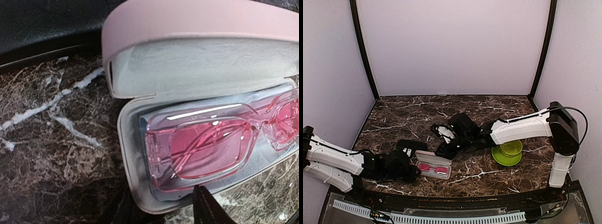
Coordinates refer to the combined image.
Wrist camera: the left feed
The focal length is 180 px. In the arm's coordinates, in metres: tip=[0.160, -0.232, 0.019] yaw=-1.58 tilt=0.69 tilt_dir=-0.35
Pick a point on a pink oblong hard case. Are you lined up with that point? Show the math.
Pink oblong hard case: at (128, 147)
Spot straight below the gripper: (163, 194)
Gap right in the image ~ -0.020 m
Gap up in the image ~ 0.028 m
Image right, in the arm's axes = (cos(yaw), sin(yaw)) = (cos(-1.58), sin(-1.58)) = (-0.009, -1.000)
Image up, in the arm's axes = (-sin(yaw), cos(yaw)) = (1.000, -0.009)
Move = gap right * image right + gap up * image up = -0.020 * (-0.009, -1.000) + 0.028 * (1.000, -0.009) = (0.028, 0.020) m
New position = tip + move = (0.160, -0.232) + (0.028, 0.020) = (0.188, -0.212) m
Length of the move = sqrt(0.028**2 + 0.020**2) = 0.034 m
Lined up (within 0.02 m)? 0.034 >= 0.02, so no
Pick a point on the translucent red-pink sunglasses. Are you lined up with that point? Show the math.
Translucent red-pink sunglasses: at (215, 147)
Spot straight below the gripper: (163, 194)
Gap right in the image ~ 0.028 m
Gap up in the image ~ 0.026 m
Image right, in the arm's axes = (cos(yaw), sin(yaw)) = (cos(-1.58), sin(-1.58)) = (-0.009, -1.000)
Image up, in the arm's axes = (-sin(yaw), cos(yaw)) = (1.000, -0.009)
Move = gap right * image right + gap up * image up = 0.028 * (-0.009, -1.000) + 0.026 * (1.000, -0.009) = (0.026, -0.028) m
New position = tip + move = (0.160, -0.232) + (0.026, -0.028) = (0.186, -0.260) m
Length of the move = sqrt(0.026**2 + (-0.028)**2) = 0.038 m
Lined up (within 0.02 m)? 0.038 >= 0.02, so no
